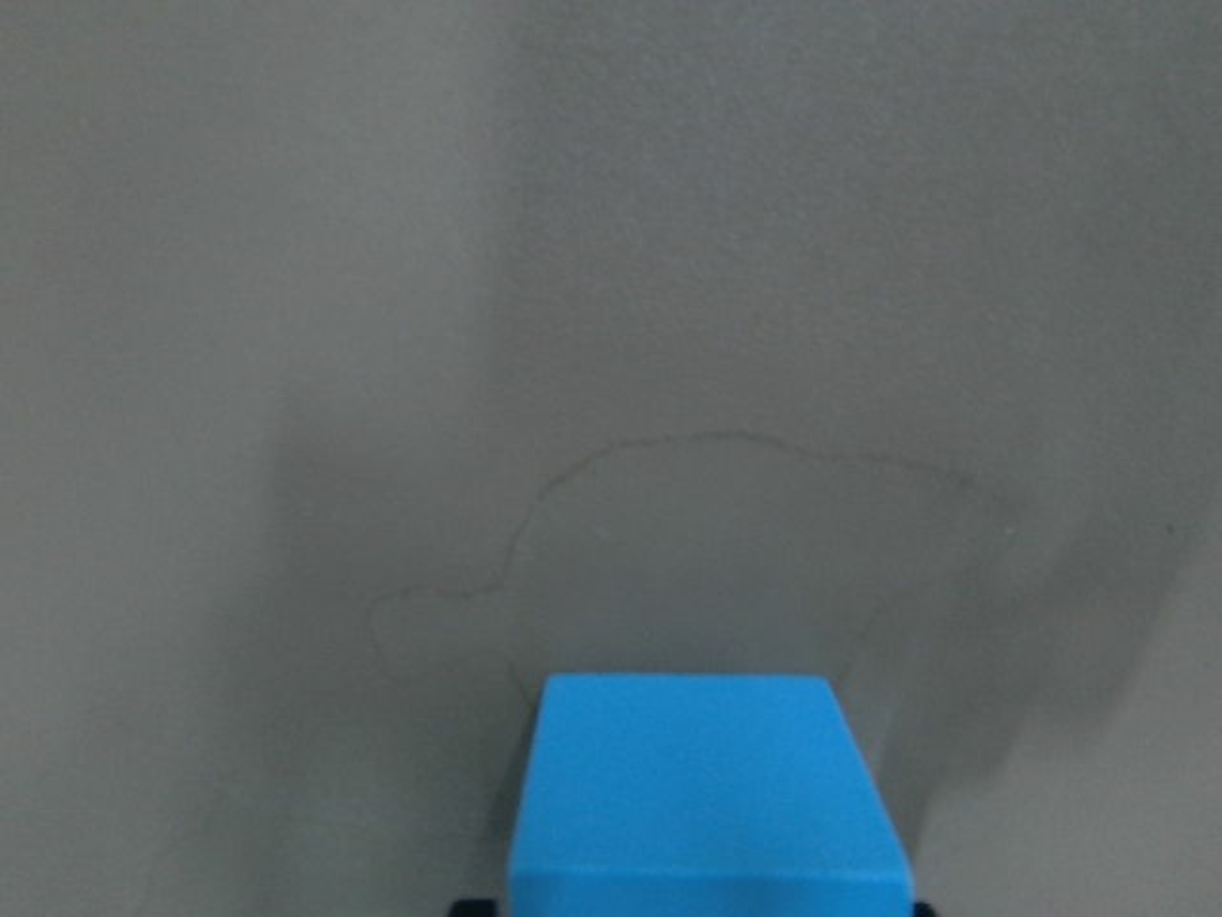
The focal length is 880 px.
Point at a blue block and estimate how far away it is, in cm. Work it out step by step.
Pixel: (684, 793)
Endpoints: (524, 795), (877, 795)
Size in the image = 877 − 524 = 353 px
Physical size ≈ 4.7 cm
Distance from the camera = focal length × physical size ÷ size in the image = 880 × 4.7 ÷ 353 = 11.7 cm
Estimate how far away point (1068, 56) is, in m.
0.13
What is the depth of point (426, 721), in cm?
15.8
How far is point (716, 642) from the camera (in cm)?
15.3
